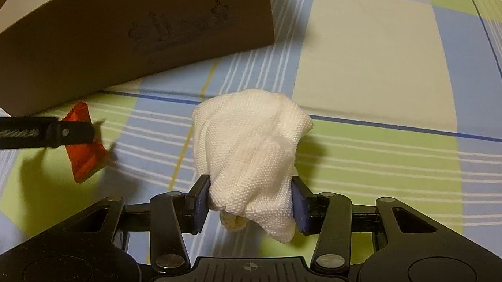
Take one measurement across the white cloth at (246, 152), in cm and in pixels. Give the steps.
Real span ≈ 7.7 cm
Endpoints: (233, 229), (257, 89)
Span in pixels = √((257 − 233)² + (229 − 89)²) = 142 px
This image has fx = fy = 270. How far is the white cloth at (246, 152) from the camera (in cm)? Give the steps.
Distance = focal length × real span / span in pixels = 270 × 7.7 / 142 = 14.6 cm
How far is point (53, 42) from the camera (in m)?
0.189
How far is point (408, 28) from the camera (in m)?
0.243
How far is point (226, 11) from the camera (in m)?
0.210
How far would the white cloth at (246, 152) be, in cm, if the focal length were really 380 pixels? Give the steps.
Distance = focal length × real span / span in pixels = 380 × 7.7 / 142 = 20.6 cm
